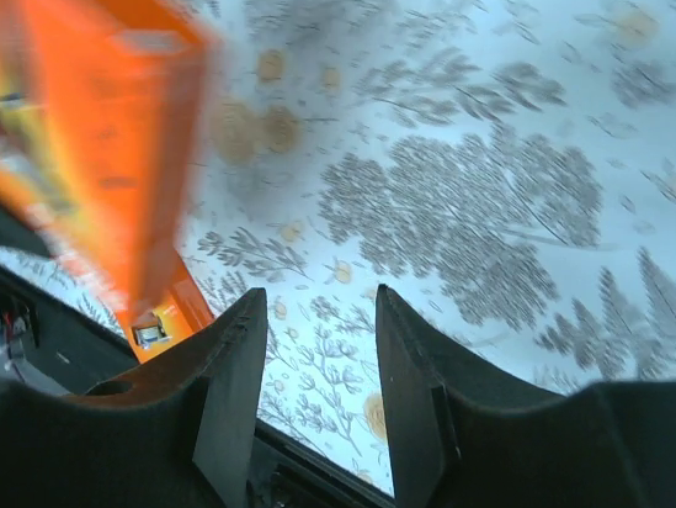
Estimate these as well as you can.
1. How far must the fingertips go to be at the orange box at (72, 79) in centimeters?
About 9.6 centimeters.
